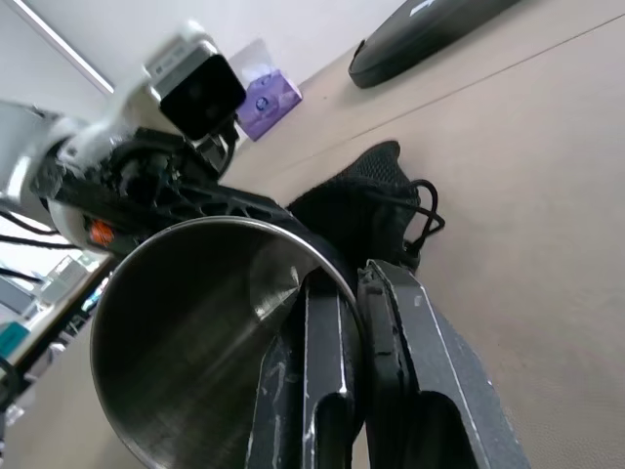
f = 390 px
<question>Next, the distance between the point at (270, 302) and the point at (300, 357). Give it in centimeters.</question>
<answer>They're about 7.2cm apart.</answer>
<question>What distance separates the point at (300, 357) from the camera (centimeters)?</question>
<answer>About 6.5cm.</answer>
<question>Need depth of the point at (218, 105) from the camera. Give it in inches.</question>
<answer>Roughly 7.6in from the viewpoint.</answer>
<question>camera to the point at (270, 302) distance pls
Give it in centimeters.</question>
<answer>13.6cm.</answer>
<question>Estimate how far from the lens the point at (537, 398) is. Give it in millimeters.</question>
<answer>Depth: 100mm.</answer>
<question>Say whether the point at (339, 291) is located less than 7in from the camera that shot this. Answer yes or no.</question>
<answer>Yes</answer>
